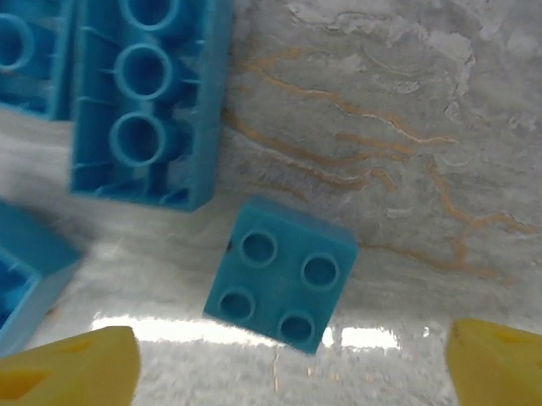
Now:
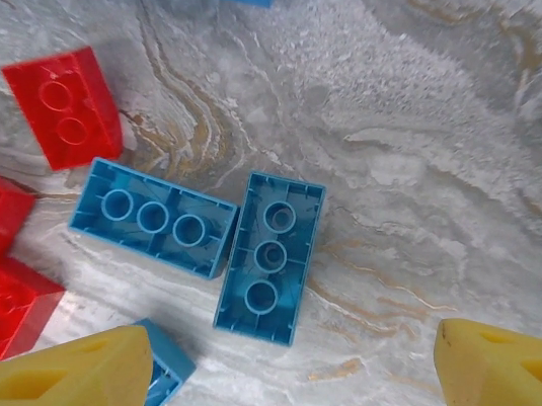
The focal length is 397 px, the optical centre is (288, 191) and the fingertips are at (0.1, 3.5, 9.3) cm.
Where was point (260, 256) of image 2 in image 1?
[128, 73]
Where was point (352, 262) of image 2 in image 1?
[293, 84]
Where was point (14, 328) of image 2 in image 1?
out of view
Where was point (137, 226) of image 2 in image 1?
out of view
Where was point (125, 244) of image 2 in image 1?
out of view
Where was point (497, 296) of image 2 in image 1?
[519, 114]
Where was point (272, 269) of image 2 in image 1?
[148, 93]
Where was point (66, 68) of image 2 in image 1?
out of view
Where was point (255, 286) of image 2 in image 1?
[130, 124]
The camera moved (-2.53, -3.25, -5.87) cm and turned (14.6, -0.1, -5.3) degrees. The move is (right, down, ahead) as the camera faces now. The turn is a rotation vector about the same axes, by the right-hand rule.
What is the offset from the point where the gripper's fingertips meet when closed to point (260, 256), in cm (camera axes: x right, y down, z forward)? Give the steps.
Same point in image 1: (128, 73)
Lens distortion: small
With the camera's turn undone = (128, 73) rotated by (-14.6, 0.1, 5.3) degrees = (142, 164)
Shift in x = 142 - 260 = -118 px
Pixels from centre = 142 - 288 = -146 px
Depth = (focal length * move right - pixels from centre * move ahead) / shift = (397 * (-2.53) - (-146) * (-5.87)) / (-118) = (-1004.41 - 857.02) / (-118) = -1861.43 / (-118) = 15.8 cm
Right of the camera = (x - centre x) * depth / focal length = (260 - 288) * 15.8 / 397 = -1.1 cm
Down from the camera = (y - centre y) * depth / focal length = (256 - 191) * 15.8 / 397 = 2.6 cm
Offset = (right, down, depth) - fingertips = (-1.1, 2.6, 15.8) - (0.1, 3.5, 9.3) = (-1.2, -0.9, 6.5) cm
Between the fingers? no
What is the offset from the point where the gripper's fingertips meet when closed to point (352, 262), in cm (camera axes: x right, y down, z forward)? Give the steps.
Same point in image 1: (293, 84)
Lens distortion: small
With the camera's turn undone = (293, 84) rotated by (-14.6, 0.1, 5.3) degrees = (298, 188)
Shift in y = 188 - 262 = -74 px
Pixels from centre = 188 - 191 = -3 px
Depth = (focal length * move down - pixels from centre * move ahead) / shift = (397 * (-3.25) - (-3) * (-5.87)) / (-74) = (-1290.25 - 17.61) / (-74) = -1307.86 / (-74) = 17.7 cm
Right of the camera = (x - centre x) * depth / focal length = (352 - 288) * 17.7 / 397 = 2.9 cm
Down from the camera = (y - centre y) * depth / focal length = (262 - 191) * 17.7 / 397 = 3.2 cm
Offset = (right, down, depth) - fingertips = (2.9, 3.2, 17.7) - (0.1, 3.5, 9.3) = (2.8, -0.3, 8.4) cm
Between the fingers? no
